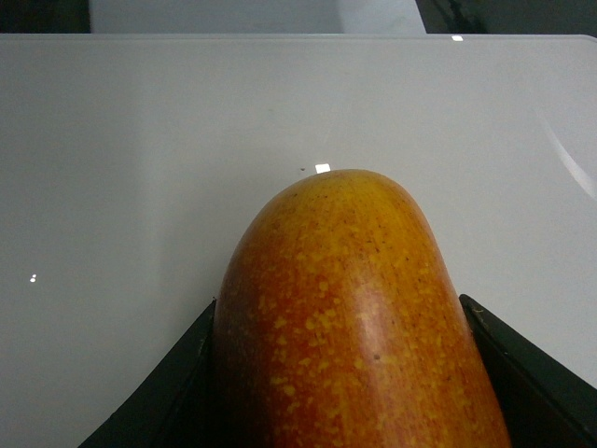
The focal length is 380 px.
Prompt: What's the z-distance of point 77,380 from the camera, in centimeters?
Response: 10.4 cm

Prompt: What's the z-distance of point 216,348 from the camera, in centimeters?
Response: 7.5 cm

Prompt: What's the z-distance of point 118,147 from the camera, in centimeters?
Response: 13.1 cm

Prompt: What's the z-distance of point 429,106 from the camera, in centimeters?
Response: 16.7 cm

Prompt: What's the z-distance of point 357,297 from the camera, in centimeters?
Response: 6.4 cm

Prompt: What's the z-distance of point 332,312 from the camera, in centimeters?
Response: 6.3 cm

